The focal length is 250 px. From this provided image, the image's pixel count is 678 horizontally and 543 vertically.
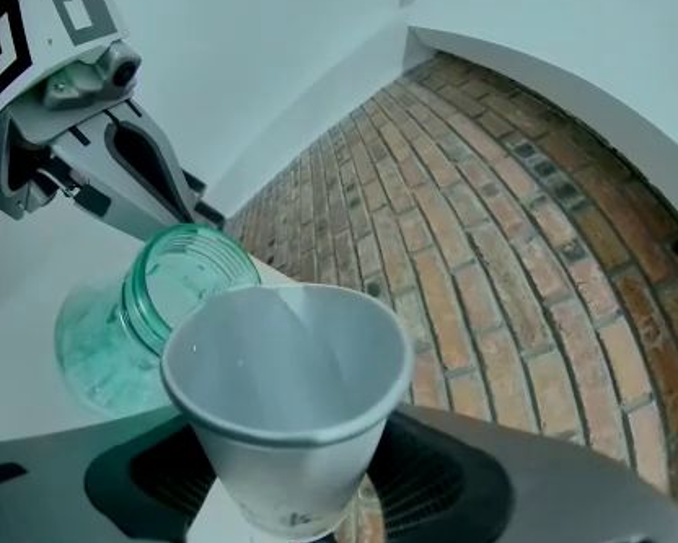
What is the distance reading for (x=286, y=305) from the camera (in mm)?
97

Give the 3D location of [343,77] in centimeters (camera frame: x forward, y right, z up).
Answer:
(90.8, 4.8, 82.1)

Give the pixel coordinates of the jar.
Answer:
[154, 300]

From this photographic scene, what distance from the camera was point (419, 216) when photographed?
0.538 meters

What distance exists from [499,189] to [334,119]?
0.851 m

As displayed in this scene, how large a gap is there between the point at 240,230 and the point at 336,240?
0.703m

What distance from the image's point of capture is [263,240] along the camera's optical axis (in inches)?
36.71

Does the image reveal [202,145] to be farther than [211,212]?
No

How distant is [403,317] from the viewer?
45.2 cm

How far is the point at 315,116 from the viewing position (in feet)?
3.356

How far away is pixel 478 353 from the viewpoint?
1.152 feet

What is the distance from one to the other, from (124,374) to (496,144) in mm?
708

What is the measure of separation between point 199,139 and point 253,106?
1.180 ft

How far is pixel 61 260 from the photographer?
17.3 centimetres

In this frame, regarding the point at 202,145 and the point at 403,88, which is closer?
the point at 403,88

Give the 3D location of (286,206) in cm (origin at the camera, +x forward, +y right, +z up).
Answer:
(94.5, -20.5, 26.2)

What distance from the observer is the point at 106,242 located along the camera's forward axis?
232 millimetres

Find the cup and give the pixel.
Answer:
(287, 387)

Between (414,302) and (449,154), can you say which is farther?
(449,154)
